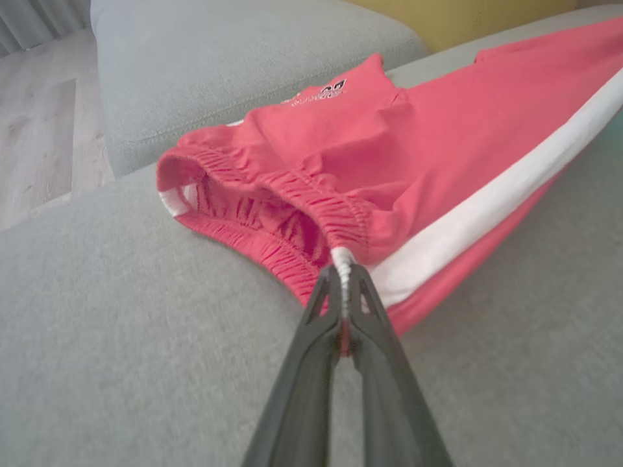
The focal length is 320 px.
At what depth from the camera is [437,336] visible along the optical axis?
0.473ft

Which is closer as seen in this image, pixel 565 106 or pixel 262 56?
pixel 565 106

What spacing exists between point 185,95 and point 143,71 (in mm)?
145

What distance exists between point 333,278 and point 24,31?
12.458ft

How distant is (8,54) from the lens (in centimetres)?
268.2

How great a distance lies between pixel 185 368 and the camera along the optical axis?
161mm

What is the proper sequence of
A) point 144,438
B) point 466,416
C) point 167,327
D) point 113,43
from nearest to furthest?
point 466,416 → point 144,438 → point 167,327 → point 113,43

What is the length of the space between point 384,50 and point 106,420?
575 millimetres

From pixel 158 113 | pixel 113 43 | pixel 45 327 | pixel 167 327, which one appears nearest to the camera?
pixel 167 327

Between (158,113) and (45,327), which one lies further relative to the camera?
(158,113)

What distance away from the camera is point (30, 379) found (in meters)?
0.178

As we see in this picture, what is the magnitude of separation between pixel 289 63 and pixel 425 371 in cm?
48.9

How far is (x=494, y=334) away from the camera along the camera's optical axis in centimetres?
14.0

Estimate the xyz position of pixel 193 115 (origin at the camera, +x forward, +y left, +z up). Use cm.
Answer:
(45.8, 16.1, 16.3)

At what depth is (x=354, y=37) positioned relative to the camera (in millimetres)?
525

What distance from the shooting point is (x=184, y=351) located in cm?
16.7

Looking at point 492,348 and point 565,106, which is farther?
point 565,106

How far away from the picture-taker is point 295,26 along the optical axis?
0.557 m

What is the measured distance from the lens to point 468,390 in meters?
0.128

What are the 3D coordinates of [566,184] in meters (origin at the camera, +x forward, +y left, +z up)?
(0.186, -0.162, 0.032)

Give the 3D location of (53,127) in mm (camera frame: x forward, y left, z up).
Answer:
(1424, 1088, 449)

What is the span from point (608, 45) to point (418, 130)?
5.92 inches

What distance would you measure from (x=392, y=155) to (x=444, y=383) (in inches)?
5.82
